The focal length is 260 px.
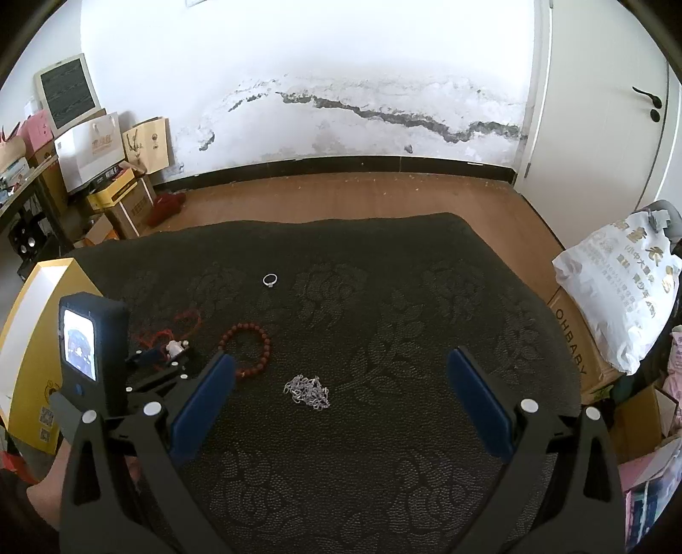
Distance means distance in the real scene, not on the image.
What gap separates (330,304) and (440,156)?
4.818 ft

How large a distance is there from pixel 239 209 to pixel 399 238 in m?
1.154

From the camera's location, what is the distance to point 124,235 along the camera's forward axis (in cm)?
111.9

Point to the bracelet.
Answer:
(249,347)

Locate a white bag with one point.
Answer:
(618, 290)

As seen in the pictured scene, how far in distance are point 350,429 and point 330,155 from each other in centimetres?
149.1

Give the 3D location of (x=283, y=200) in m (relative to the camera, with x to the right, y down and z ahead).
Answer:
(-0.314, -0.424, 1.328)

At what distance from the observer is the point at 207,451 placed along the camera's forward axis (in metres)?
0.192

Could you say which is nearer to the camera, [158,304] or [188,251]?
[158,304]

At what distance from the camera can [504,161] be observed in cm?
135.6

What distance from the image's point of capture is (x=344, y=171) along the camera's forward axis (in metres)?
1.491

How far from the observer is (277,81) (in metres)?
1.072

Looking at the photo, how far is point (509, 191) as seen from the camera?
1.372 m

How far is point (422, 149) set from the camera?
137.3 centimetres

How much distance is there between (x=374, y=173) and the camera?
1483 millimetres

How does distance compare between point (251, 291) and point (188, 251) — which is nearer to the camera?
point (251, 291)

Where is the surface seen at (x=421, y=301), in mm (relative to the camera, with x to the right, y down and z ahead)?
(96, 27, 307)

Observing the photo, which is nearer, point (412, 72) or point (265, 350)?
point (265, 350)

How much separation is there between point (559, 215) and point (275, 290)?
148.3 cm
